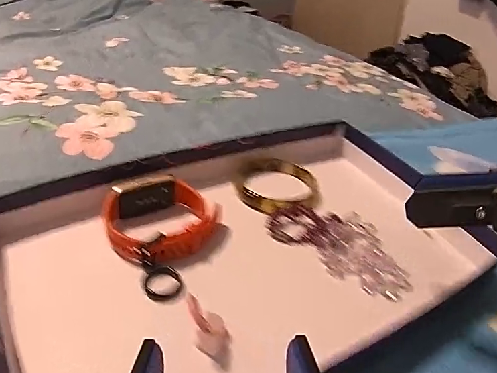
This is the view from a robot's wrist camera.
- Given a maximum jaw aperture of 3.1 centimeters, is the orange watch seen at column 150, row 194 narrow enough to be grasped between the jaws? Answer yes or no.
- No.
- Please say which way the orange watch seen at column 150, row 194 must be moved horizontally for it to be centred in this photo.
- Right.
